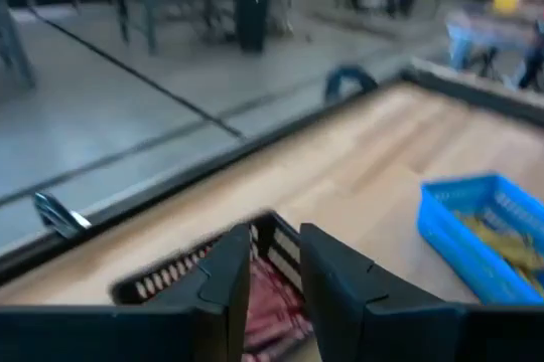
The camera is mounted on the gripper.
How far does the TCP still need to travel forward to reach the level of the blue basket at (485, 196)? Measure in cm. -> about 25.4 cm
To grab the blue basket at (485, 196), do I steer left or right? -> right
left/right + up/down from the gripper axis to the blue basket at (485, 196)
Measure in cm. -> 26.7 cm to the right and 8.7 cm down
